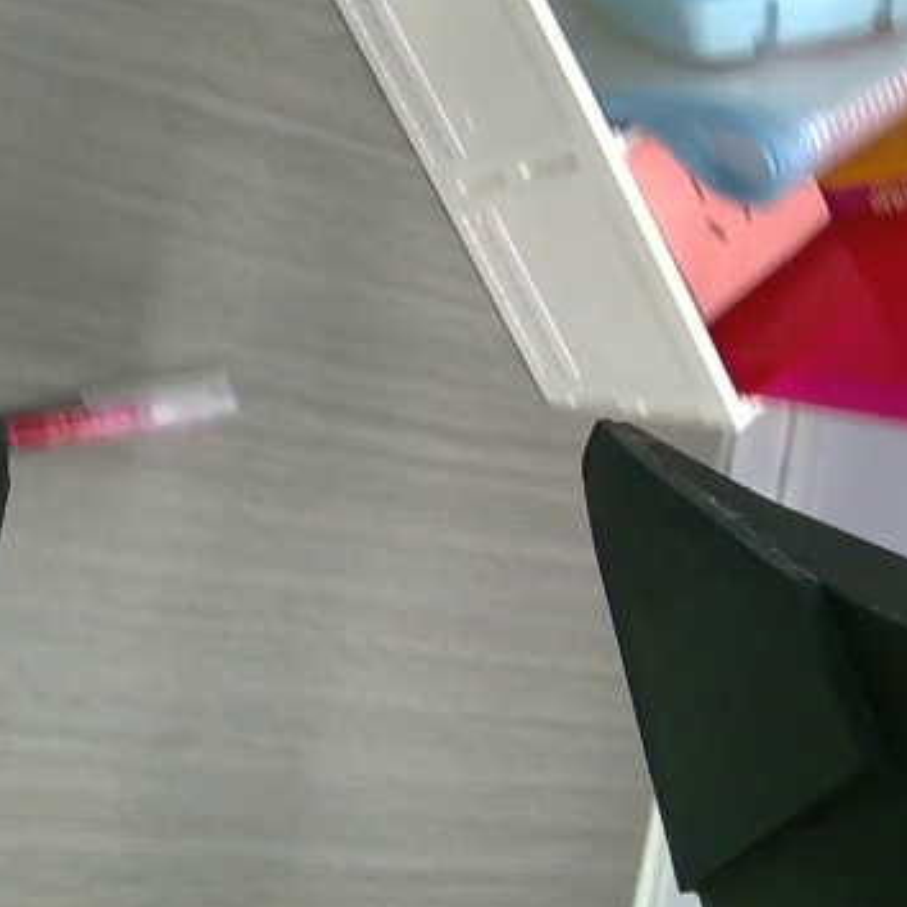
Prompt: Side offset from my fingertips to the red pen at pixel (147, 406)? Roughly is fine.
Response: It comes to 0.05 m left.

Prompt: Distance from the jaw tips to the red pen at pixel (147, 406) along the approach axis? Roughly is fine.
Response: The red pen at pixel (147, 406): 0.09 m.

